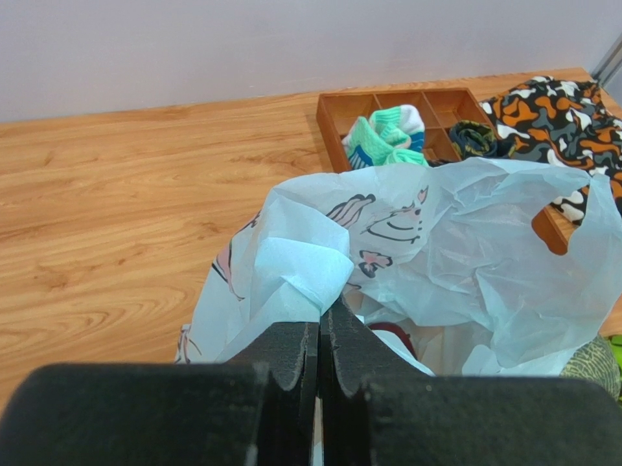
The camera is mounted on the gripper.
please estimate depth for point [346, 362]
I need it in mm. Format: JSON
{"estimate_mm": 81}
How much distance lies between point [95, 421] and point [564, 55], point to point in mm? Format: JSON
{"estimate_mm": 1020}
Please report the distance between the lens and point [484, 45]. I need it in mm. Format: JSON
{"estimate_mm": 741}
Which is closer to the camera if you compare point [600, 145] and point [203, 276]? Format: JSON
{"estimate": "point [203, 276]"}
Which one is less deep in the scene, point [95, 421] or point [57, 81]? Format: JSON
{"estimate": "point [95, 421]"}
Please tell me the depth of point [564, 55] as seen from the camera. I need it in mm. Format: JSON
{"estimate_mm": 824}
